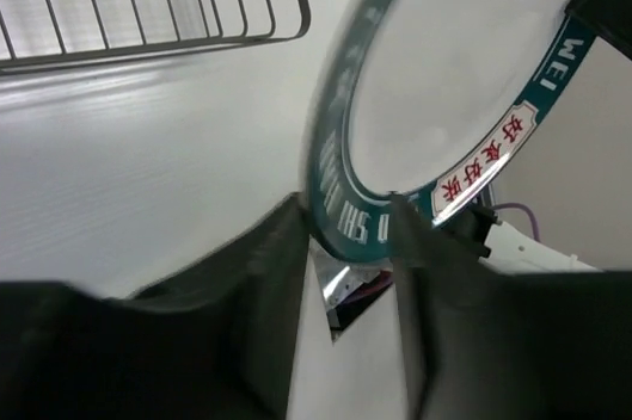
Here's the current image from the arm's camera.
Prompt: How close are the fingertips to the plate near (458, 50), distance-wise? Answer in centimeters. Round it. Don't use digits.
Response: eight centimetres

